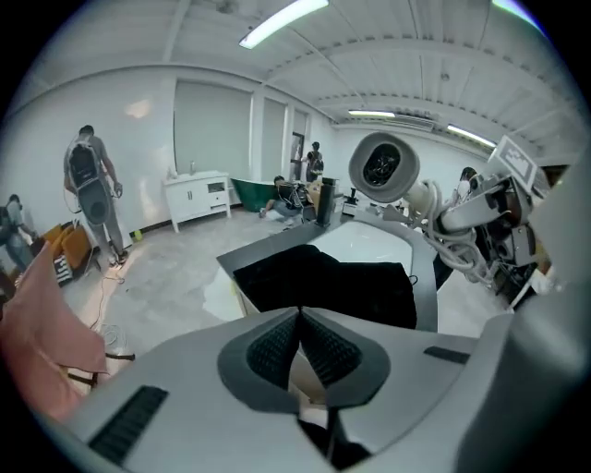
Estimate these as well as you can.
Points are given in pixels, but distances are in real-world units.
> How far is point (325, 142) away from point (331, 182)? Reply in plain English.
That's roughly 461 centimetres.
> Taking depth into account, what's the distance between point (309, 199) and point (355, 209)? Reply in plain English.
The distance is about 145 centimetres.
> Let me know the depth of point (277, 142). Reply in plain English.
I'd estimate 304 centimetres.
